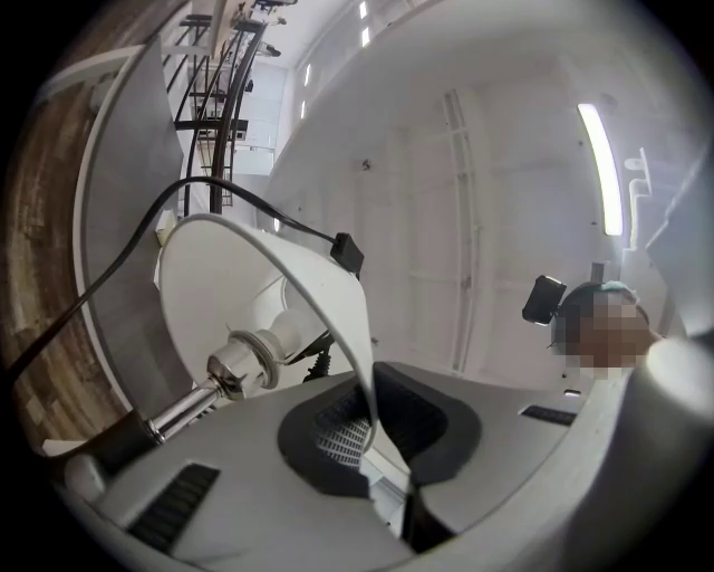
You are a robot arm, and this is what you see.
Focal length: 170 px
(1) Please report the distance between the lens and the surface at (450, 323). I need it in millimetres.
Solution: 2425 mm, roughly.
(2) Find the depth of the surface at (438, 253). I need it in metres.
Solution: Looks like 2.357 m.
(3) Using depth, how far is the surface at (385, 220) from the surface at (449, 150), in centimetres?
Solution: approx 153.6 cm
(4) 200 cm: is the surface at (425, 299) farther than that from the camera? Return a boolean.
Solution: True
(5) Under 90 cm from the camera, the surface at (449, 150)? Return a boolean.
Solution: False
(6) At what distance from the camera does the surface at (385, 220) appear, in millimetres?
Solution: Looks like 2924 mm.
